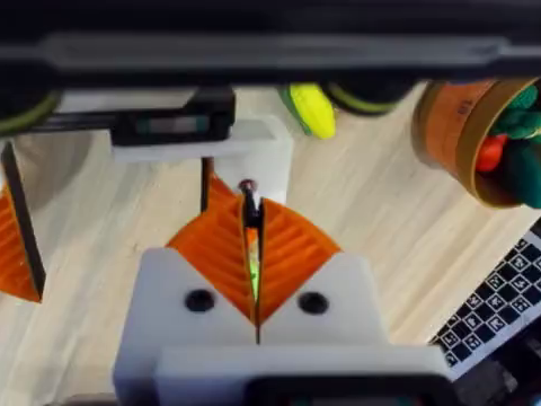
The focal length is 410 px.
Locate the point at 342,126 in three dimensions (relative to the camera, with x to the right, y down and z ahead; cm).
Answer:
(7.3, -7.8, 42.5)

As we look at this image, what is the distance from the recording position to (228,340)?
0.13 metres

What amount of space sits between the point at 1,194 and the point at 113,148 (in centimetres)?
6.1

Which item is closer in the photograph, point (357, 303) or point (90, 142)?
point (357, 303)

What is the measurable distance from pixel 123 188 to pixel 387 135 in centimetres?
27.9

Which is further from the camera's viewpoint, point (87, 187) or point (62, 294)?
point (62, 294)

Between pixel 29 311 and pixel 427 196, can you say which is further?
pixel 427 196

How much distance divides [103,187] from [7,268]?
183mm

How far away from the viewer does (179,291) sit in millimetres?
144

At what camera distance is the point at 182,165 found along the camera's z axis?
388 millimetres

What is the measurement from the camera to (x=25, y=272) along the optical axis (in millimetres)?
204

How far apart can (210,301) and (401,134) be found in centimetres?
36.8

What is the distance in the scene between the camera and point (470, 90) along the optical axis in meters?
0.39

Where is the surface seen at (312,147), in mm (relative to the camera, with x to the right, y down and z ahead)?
(43, -58, 426)

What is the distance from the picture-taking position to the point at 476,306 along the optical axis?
1561 mm

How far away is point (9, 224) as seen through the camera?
18.6 centimetres

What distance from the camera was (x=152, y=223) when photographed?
1.350 feet
